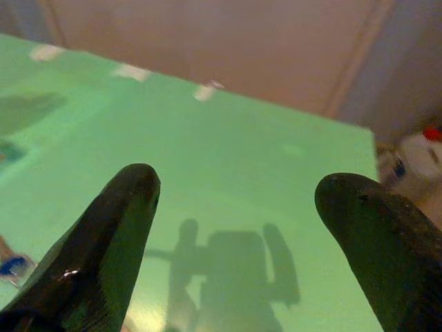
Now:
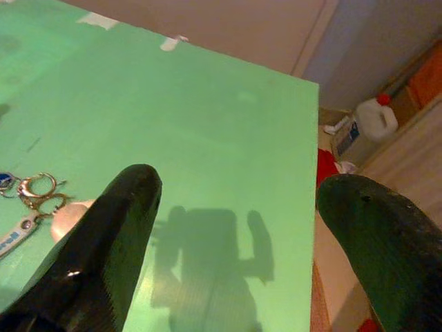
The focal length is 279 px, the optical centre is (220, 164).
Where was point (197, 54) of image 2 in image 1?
[234, 103]
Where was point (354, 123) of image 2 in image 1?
[399, 160]
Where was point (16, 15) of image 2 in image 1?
[53, 73]
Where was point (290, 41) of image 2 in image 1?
[324, 77]
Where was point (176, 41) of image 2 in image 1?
[211, 90]
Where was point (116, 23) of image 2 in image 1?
[149, 73]
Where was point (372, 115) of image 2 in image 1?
[420, 151]
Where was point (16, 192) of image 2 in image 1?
hidden
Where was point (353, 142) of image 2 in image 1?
[399, 181]
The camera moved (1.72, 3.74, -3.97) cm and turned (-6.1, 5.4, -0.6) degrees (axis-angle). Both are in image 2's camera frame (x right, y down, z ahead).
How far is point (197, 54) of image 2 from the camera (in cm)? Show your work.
Match in image 1: (234, 103)
Lens distortion: small
With the camera's turn undone = (234, 103) rotated by (6.1, -5.4, 0.6) degrees = (209, 71)
Shift in y = 71 - 54 = 17 px
Pixels from centre = 71 - 164 = -93 px
Depth = (focal length * move down - pixels from centre * move ahead) / shift = (279 * 3.74 - (-93) * (-3.97)) / 17 = (1043.46 - 369.21) / 17 = 674.25 / 17 = 39.7 cm
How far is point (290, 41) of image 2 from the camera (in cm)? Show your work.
Match in image 1: (324, 77)
Lens distortion: small
With the camera's turn undone = (324, 77) rotated by (6.1, -5.4, 0.6) degrees = (299, 47)
Shift in x = 299 - 290 = 9 px, too small to triangulate
Depth by eye ≈ 85.1 cm
